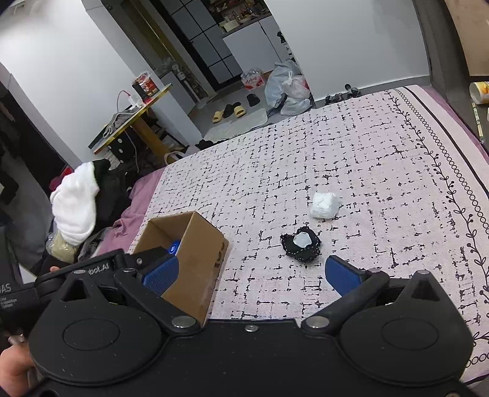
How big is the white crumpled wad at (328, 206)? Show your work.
Actual size ≈ 4.5 cm
Opposite edges: (311, 203), (339, 208)
Apparent size = √((339 − 311)² + (208 − 203)²) = 28 px
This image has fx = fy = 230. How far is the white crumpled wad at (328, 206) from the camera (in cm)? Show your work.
Distance from the camera = focal length × actual size / apparent size = 230 × 4.5 / 28 = 37.0 cm
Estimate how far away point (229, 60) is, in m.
2.827
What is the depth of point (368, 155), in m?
0.397
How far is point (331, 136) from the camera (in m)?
0.487
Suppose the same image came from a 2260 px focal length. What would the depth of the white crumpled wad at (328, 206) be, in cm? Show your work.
Distance from the camera = focal length × actual size / apparent size = 2260 × 4.5 / 28 = 363.2 cm
